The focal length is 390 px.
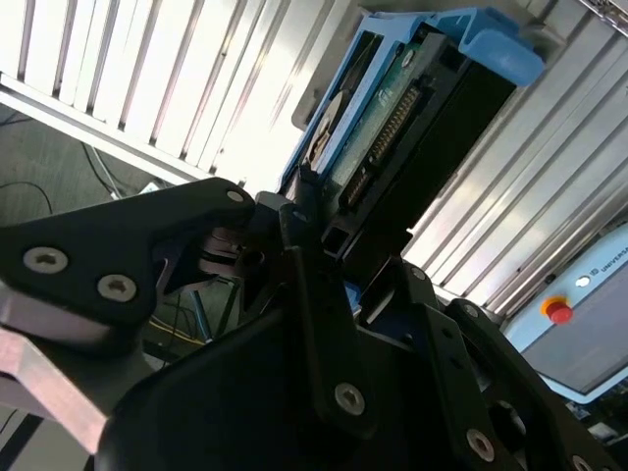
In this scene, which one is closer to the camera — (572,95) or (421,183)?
(421,183)

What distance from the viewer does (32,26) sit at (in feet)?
1.388

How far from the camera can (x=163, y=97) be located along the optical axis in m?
0.455

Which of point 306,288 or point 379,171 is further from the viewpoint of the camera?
point 379,171

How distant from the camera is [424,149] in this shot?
112mm

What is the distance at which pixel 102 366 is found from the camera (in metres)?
0.064

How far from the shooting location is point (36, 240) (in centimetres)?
6.8

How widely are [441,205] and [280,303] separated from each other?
0.454 metres

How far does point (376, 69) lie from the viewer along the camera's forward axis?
0.501ft

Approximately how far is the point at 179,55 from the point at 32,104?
0.195 metres

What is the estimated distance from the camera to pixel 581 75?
42.4 centimetres

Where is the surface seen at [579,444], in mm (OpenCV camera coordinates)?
(59, 46, 84)

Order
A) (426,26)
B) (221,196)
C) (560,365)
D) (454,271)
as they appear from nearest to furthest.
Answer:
(221,196)
(426,26)
(454,271)
(560,365)

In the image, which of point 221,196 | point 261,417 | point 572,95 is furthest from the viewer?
point 572,95

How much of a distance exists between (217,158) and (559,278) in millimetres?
476

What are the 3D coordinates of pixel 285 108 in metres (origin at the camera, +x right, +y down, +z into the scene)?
(-0.032, -0.147, 0.455)

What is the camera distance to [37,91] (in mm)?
455

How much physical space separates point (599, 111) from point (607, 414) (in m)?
1.968

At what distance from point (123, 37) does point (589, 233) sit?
625 mm

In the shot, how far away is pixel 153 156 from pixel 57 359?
472 millimetres

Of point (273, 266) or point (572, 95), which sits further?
point (572, 95)

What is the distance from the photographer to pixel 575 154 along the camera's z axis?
467mm

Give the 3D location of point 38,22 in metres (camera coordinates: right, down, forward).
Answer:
(-0.299, -0.231, 0.420)
